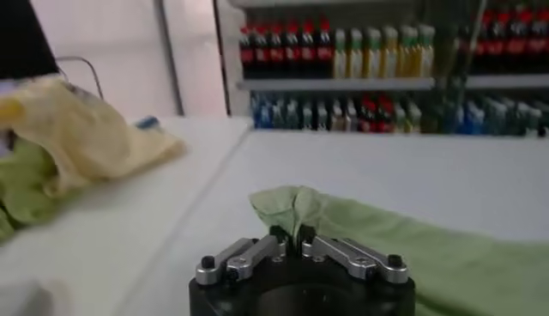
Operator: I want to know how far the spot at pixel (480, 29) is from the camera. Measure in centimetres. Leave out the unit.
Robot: 113.1
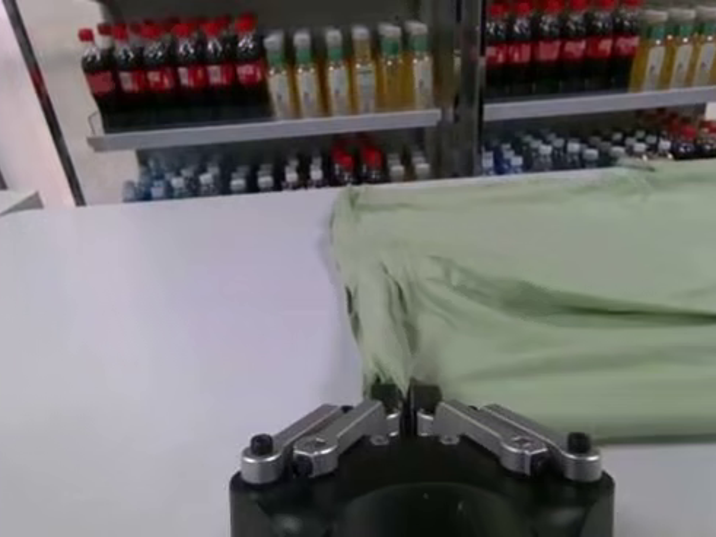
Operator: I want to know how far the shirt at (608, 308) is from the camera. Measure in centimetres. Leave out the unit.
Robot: 28.4
